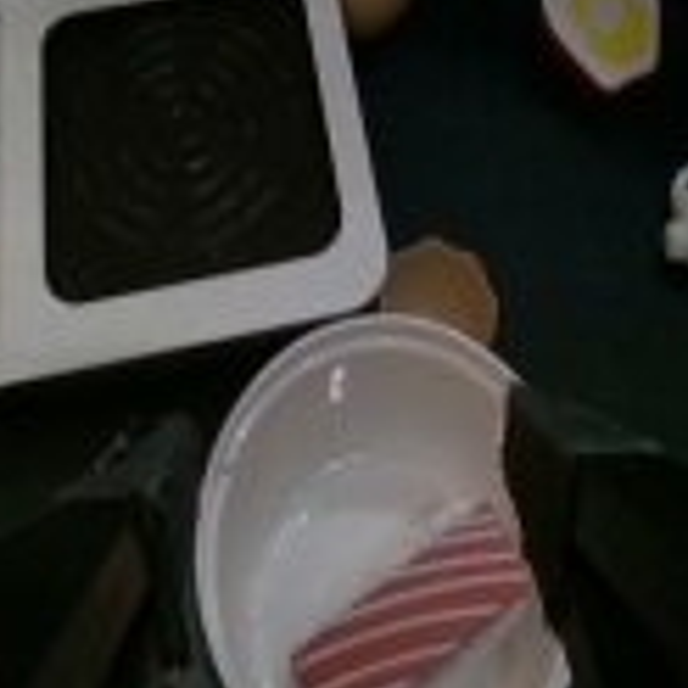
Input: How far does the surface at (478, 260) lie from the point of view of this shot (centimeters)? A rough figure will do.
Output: That's 36 cm.
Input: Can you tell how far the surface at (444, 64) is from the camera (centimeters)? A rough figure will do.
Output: Roughly 40 cm.
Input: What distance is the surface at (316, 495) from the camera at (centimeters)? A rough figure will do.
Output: 30 cm or so.
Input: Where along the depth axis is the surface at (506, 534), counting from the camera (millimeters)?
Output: It's roughly 287 mm from the lens.
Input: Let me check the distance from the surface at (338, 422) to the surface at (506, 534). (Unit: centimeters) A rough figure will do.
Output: 6 cm
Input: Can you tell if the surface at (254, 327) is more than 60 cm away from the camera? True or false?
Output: False
